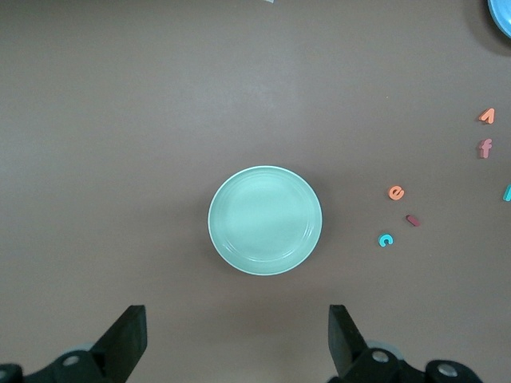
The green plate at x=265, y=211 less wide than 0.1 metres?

No.

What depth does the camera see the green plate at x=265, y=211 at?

55.5 centimetres.

